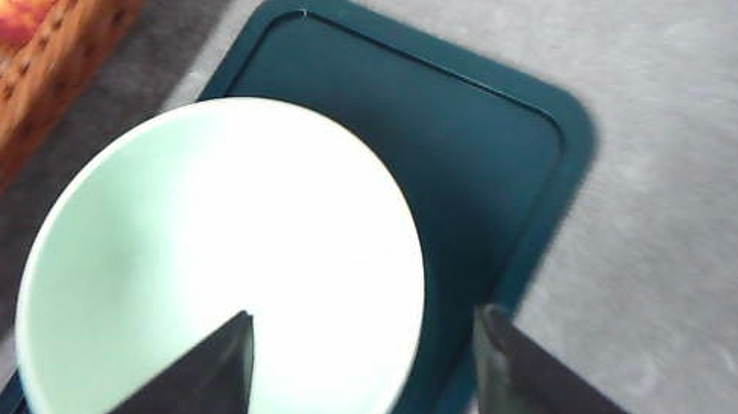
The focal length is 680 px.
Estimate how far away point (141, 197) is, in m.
0.250
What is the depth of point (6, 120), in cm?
25.5
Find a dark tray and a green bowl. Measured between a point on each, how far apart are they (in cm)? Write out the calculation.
Dark tray: pixel (485, 146), depth ≈ 28.2 cm
Green bowl: pixel (228, 207), depth ≈ 26.1 cm
Offset in the image plane ≈ 10.4 cm
Depth offset = 28.2 - 26.1 = 2.1 cm
Total distance = √(offset in the image plane² + depth offset²) = √(10.4² + 2.1²) = 10.6 cm
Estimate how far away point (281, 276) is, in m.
0.265
